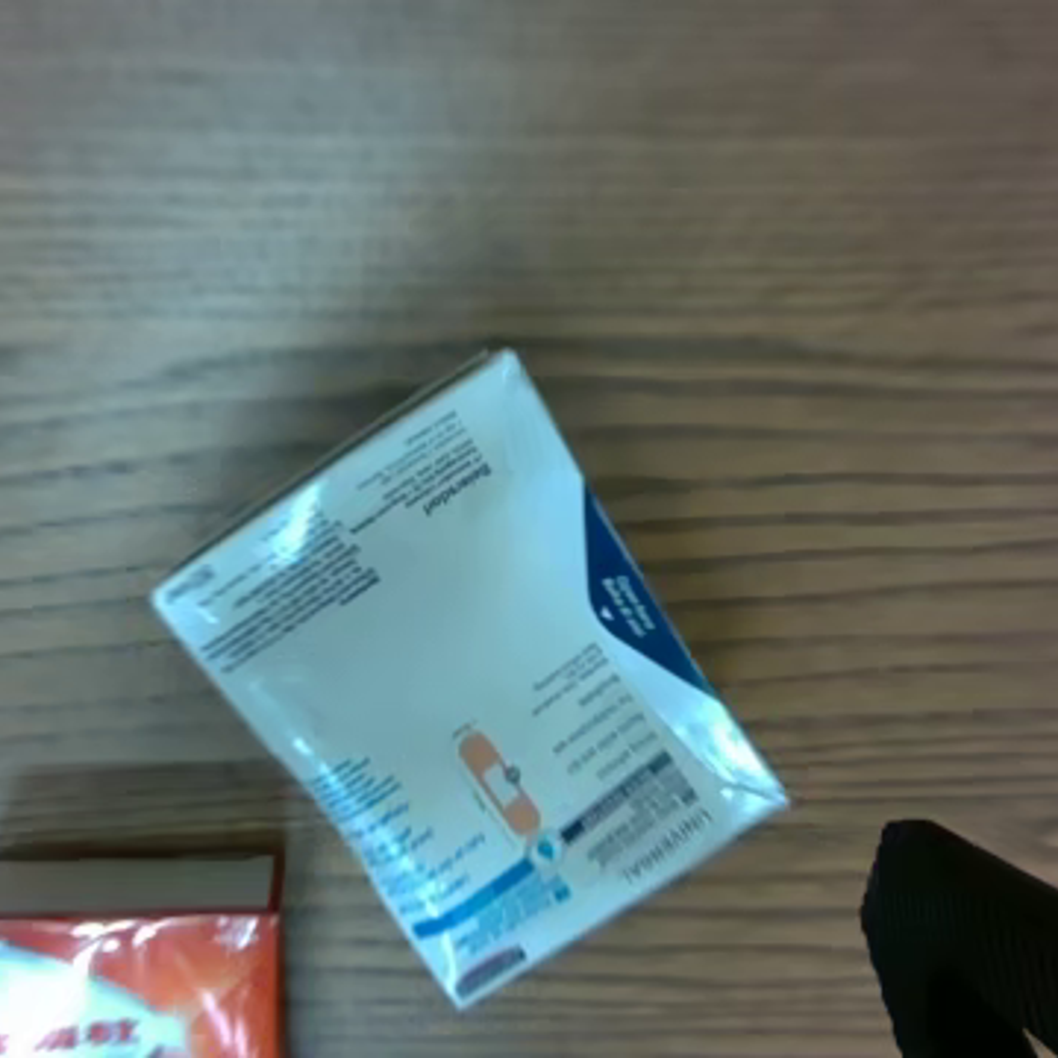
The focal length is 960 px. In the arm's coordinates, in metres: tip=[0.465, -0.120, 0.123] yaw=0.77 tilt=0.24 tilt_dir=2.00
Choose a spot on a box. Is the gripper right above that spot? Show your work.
Box: pixel (418, 618)
Spot straight below the gripper: (365, 625)
Offset right in the picture: about 0.009 m
Offset up in the picture: about 0.001 m
Picture right, in the arm's axes = (cos(yaw), sin(yaw)) = (cos(0.77), sin(0.77)) = (0.718, 0.696)
Picture up, in the arm's axes = (-sin(yaw), cos(yaw)) = (-0.696, 0.718)
Move = offset right * picture right + offset up * picture up = 0.009 * (0.718, 0.696) + 0.001 * (-0.696, 0.718) = (0.006, 0.007) m
Target = tip + move = (0.465, -0.120) + (0.006, 0.007) = (0.471, -0.113) m
Length of the move = sqrt(0.006^2 + 0.007^2) = 0.009 m
Lined up (within 0.02 m)? 0.009 < 0.02, so yes
